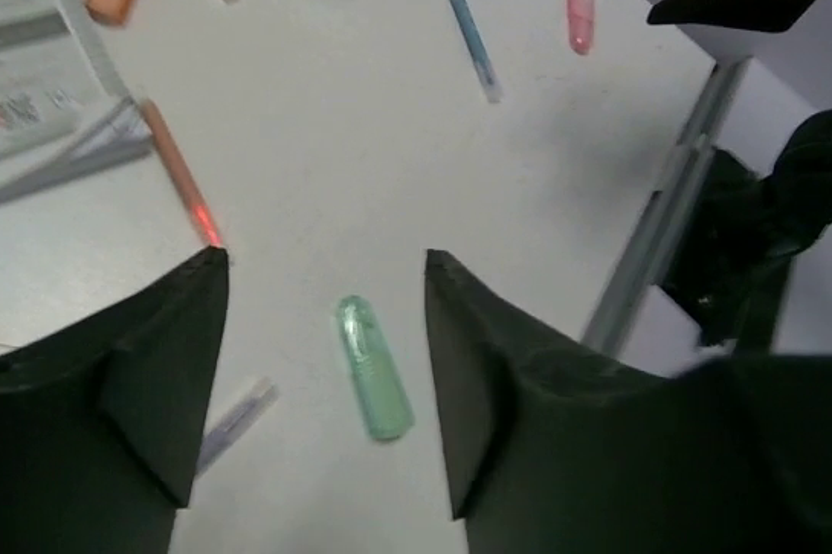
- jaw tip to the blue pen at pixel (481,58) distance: 41.2 centimetres
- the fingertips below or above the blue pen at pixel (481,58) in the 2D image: below
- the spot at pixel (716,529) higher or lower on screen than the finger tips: lower
